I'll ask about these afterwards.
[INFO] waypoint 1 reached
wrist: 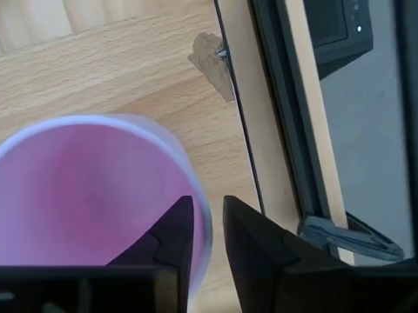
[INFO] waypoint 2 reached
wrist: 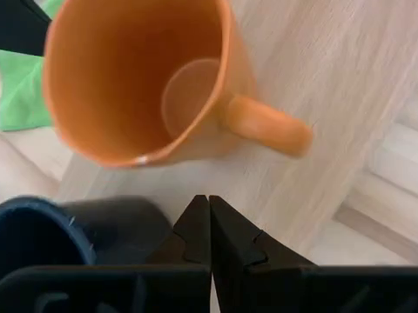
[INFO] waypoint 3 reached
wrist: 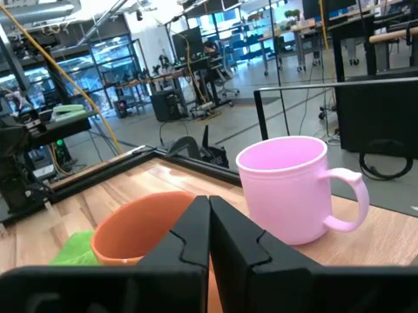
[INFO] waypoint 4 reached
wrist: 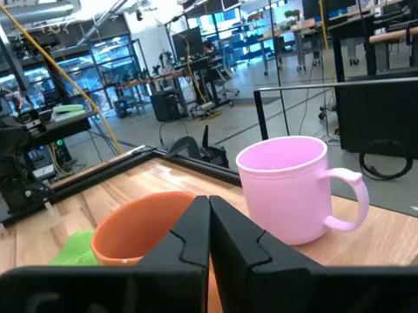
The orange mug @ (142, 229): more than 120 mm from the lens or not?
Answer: yep
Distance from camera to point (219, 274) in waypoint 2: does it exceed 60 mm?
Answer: yep
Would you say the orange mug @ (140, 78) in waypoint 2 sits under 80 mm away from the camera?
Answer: nope
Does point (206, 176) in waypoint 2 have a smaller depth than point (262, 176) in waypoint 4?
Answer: yep
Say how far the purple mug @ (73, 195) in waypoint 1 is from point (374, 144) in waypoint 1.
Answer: ~1330 mm
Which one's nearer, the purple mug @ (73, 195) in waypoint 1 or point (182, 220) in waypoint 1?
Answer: point (182, 220) in waypoint 1
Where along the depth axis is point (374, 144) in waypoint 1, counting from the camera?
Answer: ~1235 mm
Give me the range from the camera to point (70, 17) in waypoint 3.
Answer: ~4581 mm
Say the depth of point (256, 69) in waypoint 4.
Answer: ~4767 mm
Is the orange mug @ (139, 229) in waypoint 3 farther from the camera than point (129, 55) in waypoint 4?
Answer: nope
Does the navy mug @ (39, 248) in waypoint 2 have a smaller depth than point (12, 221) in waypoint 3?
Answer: yep
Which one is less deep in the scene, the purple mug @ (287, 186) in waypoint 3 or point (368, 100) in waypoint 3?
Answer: the purple mug @ (287, 186) in waypoint 3
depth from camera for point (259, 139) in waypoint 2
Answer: ~99 mm
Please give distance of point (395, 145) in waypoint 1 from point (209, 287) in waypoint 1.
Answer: ~1270 mm
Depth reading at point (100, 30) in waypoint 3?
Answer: ~4853 mm
